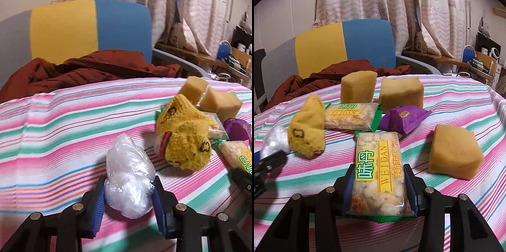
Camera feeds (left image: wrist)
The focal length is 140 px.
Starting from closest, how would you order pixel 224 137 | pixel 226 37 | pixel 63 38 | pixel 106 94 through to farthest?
pixel 224 137 < pixel 106 94 < pixel 63 38 < pixel 226 37

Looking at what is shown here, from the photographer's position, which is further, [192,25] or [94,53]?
[192,25]

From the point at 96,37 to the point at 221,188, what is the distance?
0.84 meters

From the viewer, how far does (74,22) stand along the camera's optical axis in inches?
23.56

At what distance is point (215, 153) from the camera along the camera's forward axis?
0.17 metres

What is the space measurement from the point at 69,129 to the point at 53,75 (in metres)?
0.32

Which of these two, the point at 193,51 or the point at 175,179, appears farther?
the point at 193,51

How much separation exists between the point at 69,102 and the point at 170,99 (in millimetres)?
188

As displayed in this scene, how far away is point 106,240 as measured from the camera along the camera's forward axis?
8.3 centimetres

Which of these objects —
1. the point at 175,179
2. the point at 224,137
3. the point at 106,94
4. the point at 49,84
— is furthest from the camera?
the point at 49,84

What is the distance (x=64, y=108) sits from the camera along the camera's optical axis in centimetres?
22.1

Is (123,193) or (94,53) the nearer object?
(123,193)

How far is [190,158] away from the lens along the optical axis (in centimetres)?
11.7

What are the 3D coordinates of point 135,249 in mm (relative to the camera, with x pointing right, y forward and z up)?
(7, 78, -90)

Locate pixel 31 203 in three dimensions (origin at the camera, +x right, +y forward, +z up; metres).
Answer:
(-0.089, 0.099, -0.070)

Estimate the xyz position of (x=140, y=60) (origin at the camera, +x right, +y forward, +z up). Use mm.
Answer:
(48, 459, 224)

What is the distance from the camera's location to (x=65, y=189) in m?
0.12

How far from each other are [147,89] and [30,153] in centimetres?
24.4

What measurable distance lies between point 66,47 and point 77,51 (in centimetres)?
6.9

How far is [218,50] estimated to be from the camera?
1325mm

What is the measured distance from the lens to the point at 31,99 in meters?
0.24

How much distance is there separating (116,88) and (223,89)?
35.5 centimetres

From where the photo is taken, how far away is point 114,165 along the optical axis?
0.11 metres
